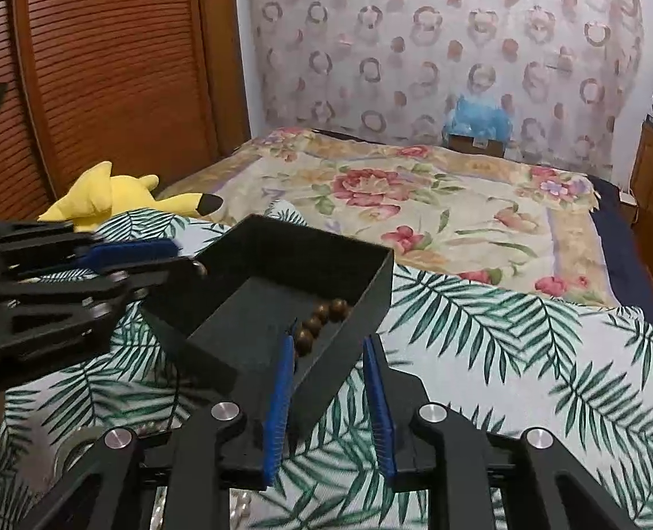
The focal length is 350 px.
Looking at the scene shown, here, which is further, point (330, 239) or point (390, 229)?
point (390, 229)

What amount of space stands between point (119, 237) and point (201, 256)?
22.9 centimetres

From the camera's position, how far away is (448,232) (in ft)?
2.831

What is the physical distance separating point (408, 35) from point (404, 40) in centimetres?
3.9

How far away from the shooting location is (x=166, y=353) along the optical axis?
23.2cm

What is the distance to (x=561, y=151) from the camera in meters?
1.561

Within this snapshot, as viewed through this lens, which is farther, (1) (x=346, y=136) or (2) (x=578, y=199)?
(1) (x=346, y=136)

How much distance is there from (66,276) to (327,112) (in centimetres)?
201.5

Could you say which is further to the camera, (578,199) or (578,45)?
(578,45)

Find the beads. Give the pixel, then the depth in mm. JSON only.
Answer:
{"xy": [315, 322], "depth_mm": 253}

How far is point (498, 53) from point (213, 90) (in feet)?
4.748

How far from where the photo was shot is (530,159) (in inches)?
66.37

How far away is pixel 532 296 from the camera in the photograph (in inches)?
10.36

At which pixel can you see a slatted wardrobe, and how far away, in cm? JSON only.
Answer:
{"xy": [99, 43], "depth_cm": 74.0}

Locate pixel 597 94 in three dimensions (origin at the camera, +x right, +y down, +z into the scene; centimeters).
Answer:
(142.1, -88.8, 128.9)

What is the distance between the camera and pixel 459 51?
155.9 centimetres

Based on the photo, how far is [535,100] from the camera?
1.507 meters

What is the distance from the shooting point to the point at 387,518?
149 mm

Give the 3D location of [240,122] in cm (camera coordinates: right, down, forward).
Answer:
(-58.5, -96.4, 221.6)
